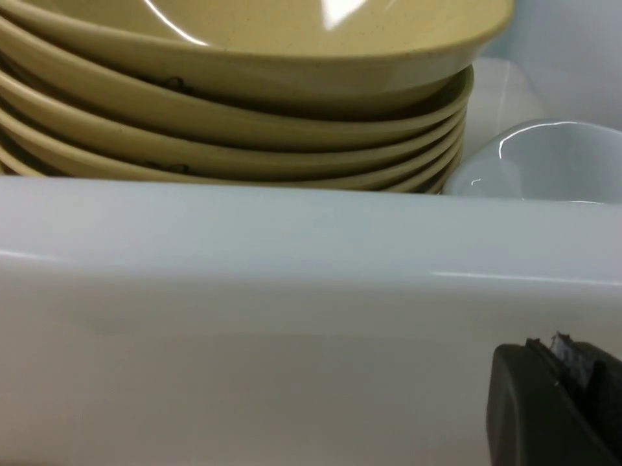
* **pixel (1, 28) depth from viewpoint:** 162 mm
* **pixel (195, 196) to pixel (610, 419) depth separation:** 22 mm
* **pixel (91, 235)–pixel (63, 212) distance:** 8 mm
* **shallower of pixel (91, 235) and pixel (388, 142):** pixel (91, 235)
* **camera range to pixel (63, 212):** 107 mm
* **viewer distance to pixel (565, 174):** 250 mm
